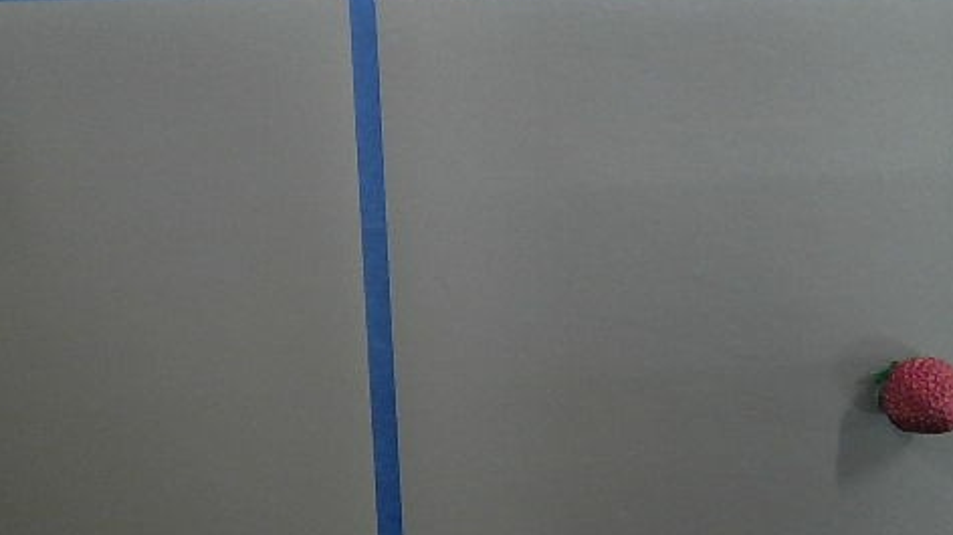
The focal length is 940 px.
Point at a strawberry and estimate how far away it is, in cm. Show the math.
Position in the image: (923, 398)
Edges: (923, 358), (923, 433)
Size in pixels = 433 - 358 = 75 px
Physical size ≈ 2.9 cm
Depth = focal length × physical size / size in pixels = 940 × 2.9 / 75 = 36.3 cm
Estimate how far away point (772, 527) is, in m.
0.38
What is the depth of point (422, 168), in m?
0.36
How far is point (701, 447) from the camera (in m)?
0.37
